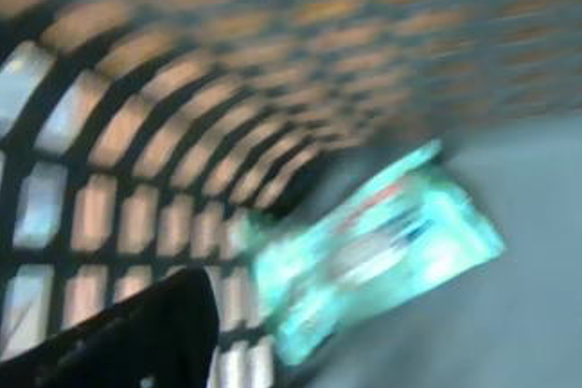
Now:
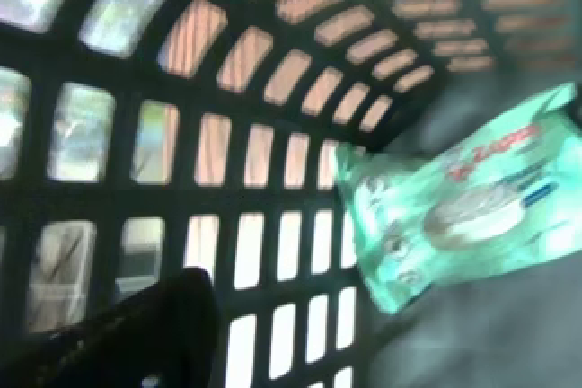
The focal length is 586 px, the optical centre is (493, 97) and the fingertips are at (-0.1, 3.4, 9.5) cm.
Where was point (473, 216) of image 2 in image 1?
[358, 263]
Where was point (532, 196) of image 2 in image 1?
[405, 239]
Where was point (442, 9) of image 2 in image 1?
[318, 94]
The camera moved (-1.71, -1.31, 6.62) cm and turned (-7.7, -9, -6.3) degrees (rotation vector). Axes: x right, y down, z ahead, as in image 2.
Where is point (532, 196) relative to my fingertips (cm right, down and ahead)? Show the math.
In image 1: (405, 239)
Lens distortion: small
With the camera's turn undone = (405, 239) rotated by (7.7, 9, 6.3) degrees = (488, 151)
Disparity in y = 151 - 196 = -45 px
Pixels from centre = 151 - 97 = 54 px
Depth = (focal length · move down - pixels from centre · move ahead) / disparity = (586 · (-1.31) - 54 · 6.62) / (-45) = (-767.66 - 357.48) / (-45) = -1125.14 / (-45) = 25.0 cm
Right of the camera = (x - centre x) · depth / focal length = (532 - 493) · 25.0 / 586 = 1.7 cm
Down from the camera = (y - centre y) · depth / focal length = (196 - 97) · 25.0 / 586 = 4.2 cm
From the fingertips = (right, down, depth) - fingertips = (1.7, 4.2, 25.0) - (-0.1, 3.4, 9.5) = (1.8, 0.8, 15.5) cm
Between the fingers? no
